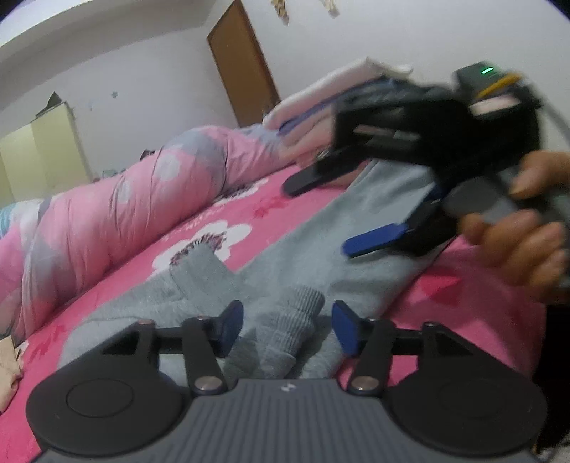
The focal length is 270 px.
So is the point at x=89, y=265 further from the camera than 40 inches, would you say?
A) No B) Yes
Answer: A
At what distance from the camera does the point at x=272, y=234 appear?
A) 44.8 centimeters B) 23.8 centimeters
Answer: A
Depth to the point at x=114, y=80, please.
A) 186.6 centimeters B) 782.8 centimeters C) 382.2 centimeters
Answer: A
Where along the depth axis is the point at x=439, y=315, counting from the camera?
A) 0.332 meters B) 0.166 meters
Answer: B
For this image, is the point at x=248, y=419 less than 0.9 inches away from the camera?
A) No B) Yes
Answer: A
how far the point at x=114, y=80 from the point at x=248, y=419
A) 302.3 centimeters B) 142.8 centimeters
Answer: A
